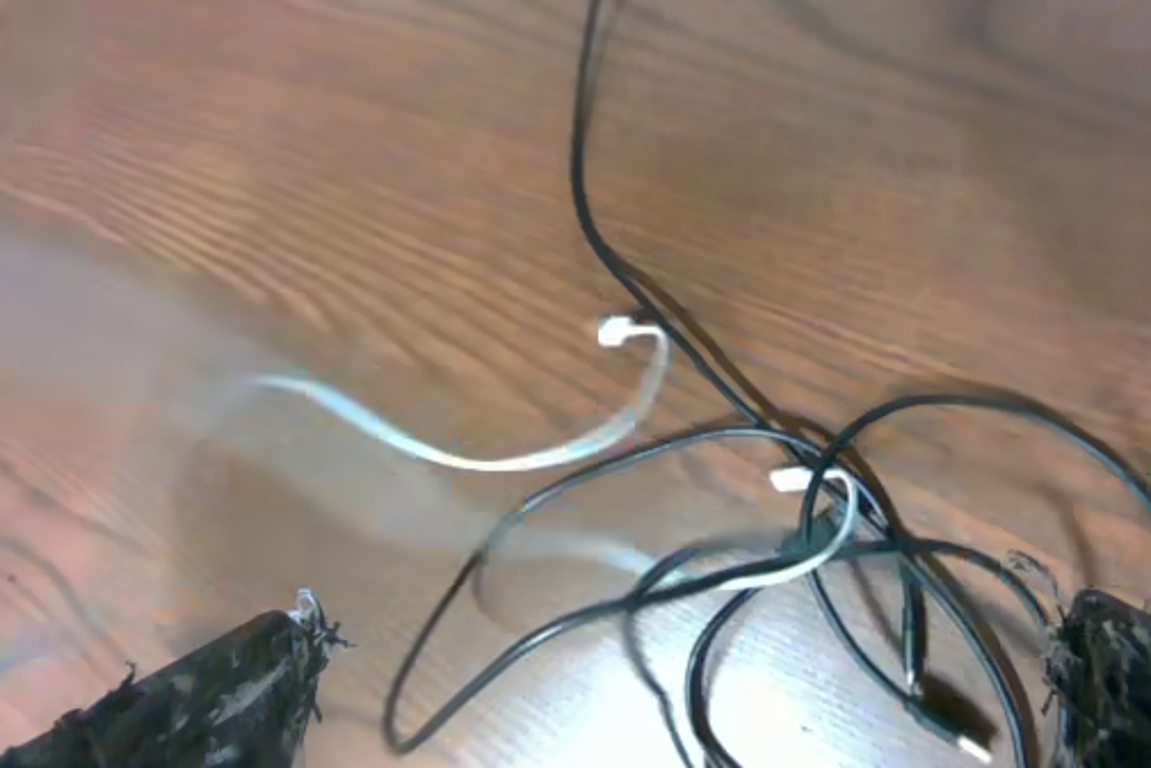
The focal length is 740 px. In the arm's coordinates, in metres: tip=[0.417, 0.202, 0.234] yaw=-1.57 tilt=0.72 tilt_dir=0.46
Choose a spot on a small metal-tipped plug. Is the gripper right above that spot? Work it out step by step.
Small metal-tipped plug: pixel (967, 737)
Going straight down, the gripper lands at: (871, 601)
Error right in the picture ≈ 0.034 m
Error up in the picture ≈ -0.051 m
Picture right, in the arm's axes = (cos(yaw), sin(yaw)) = (cos(-1.57), sin(-1.57)) = (0.001, -1.000)
Picture up, in the arm's axes = (-sin(yaw), cos(yaw)) = (1.000, 0.001)
Move = error right × picture right + error up × picture up = 0.034 × (0.001, -1.000) + (-0.051) × (1.000, 0.001) = (-0.051, -0.034) m
Target = tip + move = (0.417, 0.202) + (-0.051, -0.034) = (0.366, 0.168) m
Distance to move = √((-0.051)² + (-0.034)²) = 0.061 m
Lined up (within 0.02 m)? 0.061 ≥ 0.02, so no
